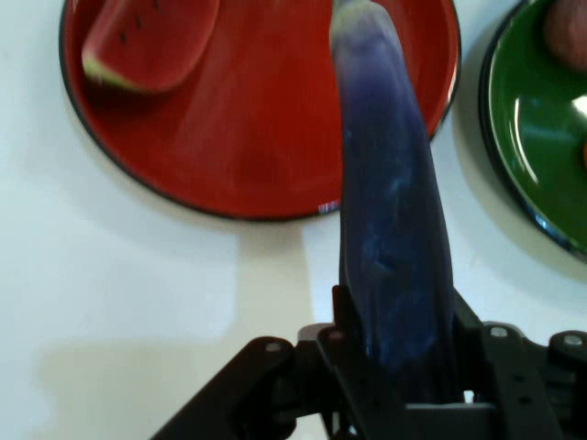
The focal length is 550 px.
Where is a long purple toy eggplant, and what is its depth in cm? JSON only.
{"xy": [396, 270], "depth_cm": 15.3}
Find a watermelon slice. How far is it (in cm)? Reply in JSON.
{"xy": [143, 45], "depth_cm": 30.8}
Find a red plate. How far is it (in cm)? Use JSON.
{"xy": [241, 142], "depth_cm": 35.8}
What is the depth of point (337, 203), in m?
0.323
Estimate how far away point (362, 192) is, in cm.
16.4
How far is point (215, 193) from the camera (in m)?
0.342
